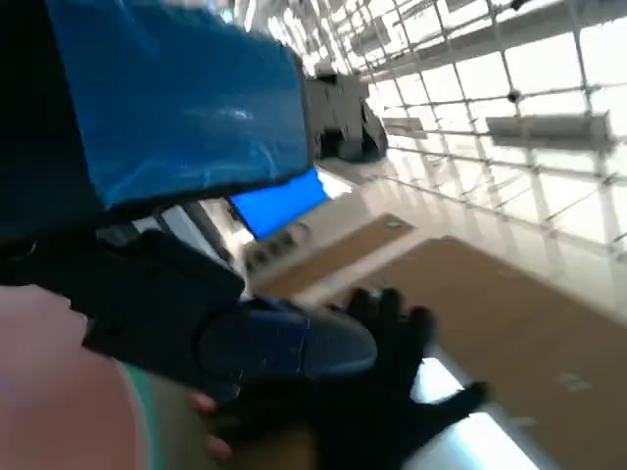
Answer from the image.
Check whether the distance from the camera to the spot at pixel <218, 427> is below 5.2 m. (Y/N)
Y.
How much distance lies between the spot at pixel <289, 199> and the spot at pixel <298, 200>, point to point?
0.04 m.
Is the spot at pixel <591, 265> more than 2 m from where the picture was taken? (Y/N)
Y.
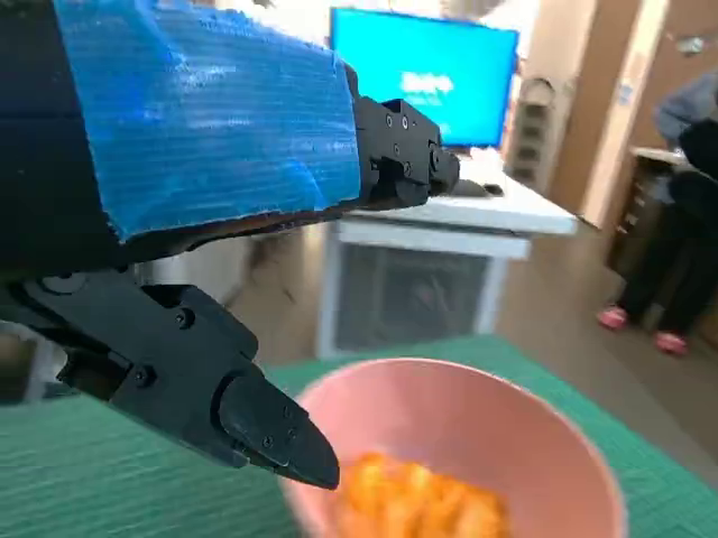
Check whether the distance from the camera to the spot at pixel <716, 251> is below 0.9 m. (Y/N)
N.
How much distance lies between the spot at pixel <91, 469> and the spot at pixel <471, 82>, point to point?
1.33 m.
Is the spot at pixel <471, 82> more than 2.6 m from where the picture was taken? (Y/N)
N.
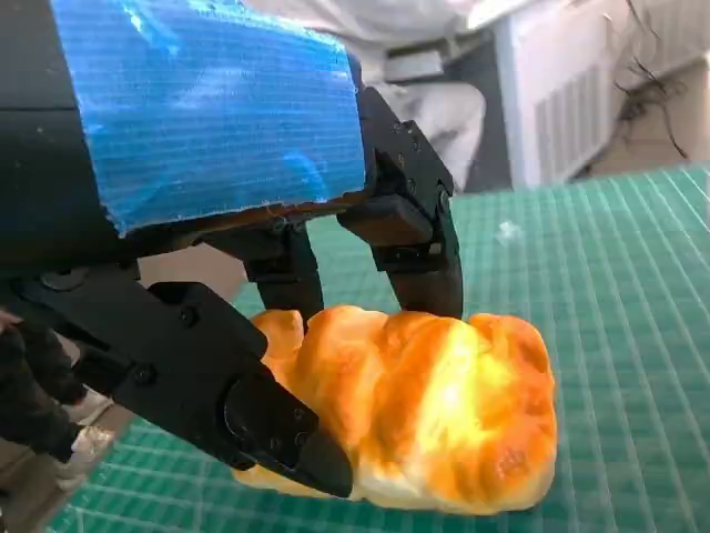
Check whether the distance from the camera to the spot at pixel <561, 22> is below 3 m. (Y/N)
Y.
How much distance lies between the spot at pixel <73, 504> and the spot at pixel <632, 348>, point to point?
0.24 m.
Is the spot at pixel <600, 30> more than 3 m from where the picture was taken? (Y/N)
N.
